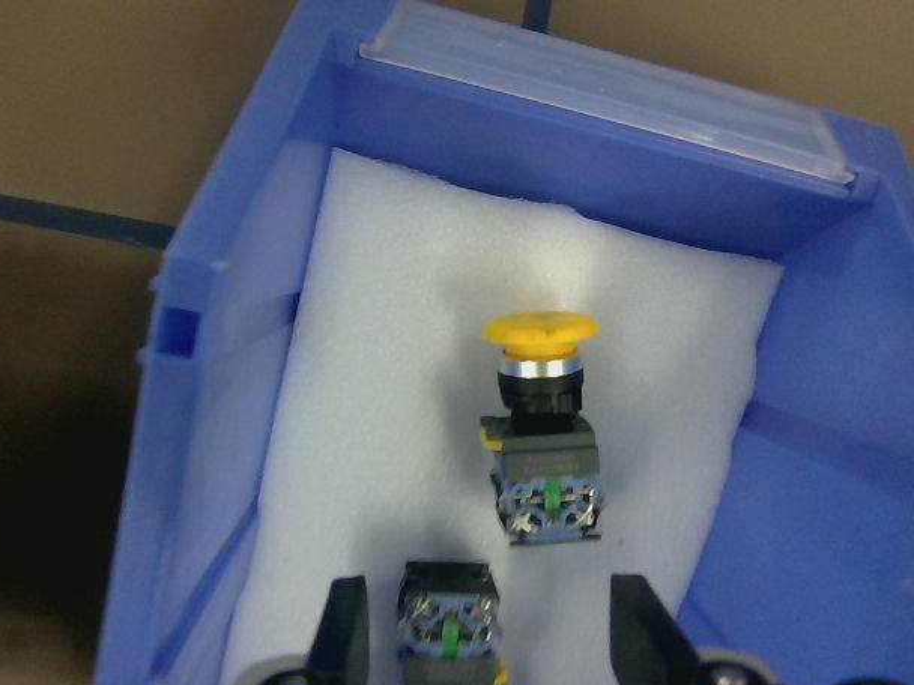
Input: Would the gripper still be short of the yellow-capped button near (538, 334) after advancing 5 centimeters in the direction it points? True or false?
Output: true
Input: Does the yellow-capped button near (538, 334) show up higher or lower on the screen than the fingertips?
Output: higher
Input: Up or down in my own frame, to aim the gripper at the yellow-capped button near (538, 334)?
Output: up
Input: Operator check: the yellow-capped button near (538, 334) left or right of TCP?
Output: right
